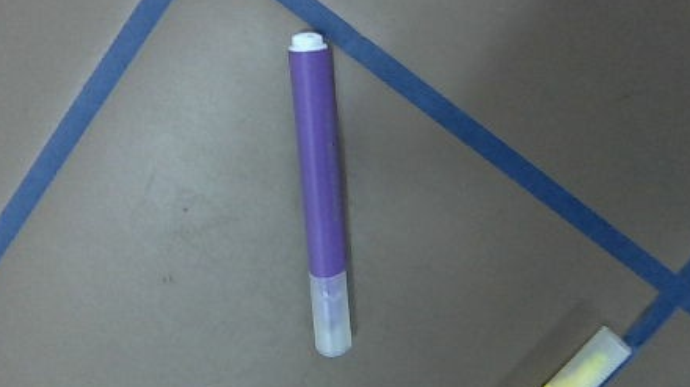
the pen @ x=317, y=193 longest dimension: 5 inches.
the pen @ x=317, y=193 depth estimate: 12 inches.
